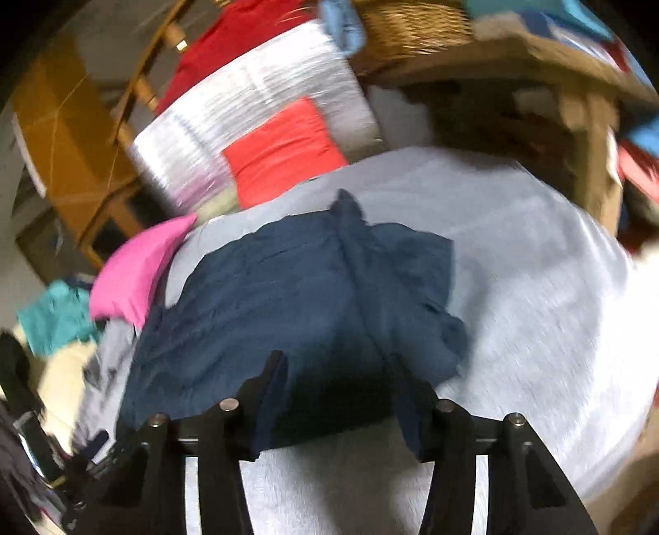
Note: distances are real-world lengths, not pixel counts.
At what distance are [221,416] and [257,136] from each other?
957 mm

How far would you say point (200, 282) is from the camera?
1.103ft

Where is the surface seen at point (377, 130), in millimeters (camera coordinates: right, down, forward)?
(166, -613, 837)

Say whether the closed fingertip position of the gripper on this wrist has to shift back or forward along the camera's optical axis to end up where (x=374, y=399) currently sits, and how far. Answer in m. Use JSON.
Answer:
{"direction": "forward", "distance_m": 0.041}

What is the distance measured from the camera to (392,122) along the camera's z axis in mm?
812

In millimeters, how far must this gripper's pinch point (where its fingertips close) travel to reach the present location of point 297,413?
81

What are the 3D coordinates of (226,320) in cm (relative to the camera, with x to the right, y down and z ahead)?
(-12.0, 3.6, 26.3)

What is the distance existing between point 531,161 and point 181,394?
93.9 cm

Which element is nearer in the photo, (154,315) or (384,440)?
(384,440)

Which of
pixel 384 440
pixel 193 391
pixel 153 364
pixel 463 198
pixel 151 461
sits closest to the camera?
pixel 151 461

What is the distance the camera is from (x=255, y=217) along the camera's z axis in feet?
2.20

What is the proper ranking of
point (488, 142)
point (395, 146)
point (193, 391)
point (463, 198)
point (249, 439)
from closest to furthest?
1. point (249, 439)
2. point (193, 391)
3. point (463, 198)
4. point (488, 142)
5. point (395, 146)

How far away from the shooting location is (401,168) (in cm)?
52.0

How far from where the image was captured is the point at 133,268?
0.52 m

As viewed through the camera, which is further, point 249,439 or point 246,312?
point 246,312

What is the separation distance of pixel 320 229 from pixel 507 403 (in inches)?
10.96

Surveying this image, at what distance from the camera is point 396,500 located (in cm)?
13.7

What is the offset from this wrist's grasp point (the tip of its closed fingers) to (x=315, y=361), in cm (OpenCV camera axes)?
(-1.5, 2.0, 6.2)

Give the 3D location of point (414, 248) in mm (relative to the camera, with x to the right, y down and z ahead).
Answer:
(84, -42, 255)

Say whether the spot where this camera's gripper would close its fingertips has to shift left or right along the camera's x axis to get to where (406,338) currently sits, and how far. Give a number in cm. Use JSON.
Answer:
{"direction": "right", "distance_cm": 5.1}

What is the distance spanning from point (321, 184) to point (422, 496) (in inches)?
26.78

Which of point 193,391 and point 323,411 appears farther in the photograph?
point 193,391

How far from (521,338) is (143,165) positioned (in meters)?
1.27

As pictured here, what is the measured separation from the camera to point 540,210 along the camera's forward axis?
10.26 inches

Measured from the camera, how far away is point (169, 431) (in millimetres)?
60

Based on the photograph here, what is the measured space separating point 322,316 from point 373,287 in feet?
0.17

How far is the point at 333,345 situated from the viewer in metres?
0.20
